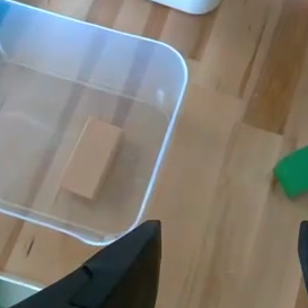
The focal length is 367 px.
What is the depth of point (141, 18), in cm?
34.4
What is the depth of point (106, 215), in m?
0.29
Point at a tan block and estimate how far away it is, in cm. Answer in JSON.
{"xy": [90, 158], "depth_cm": 28.9}
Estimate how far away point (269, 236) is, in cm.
29.9
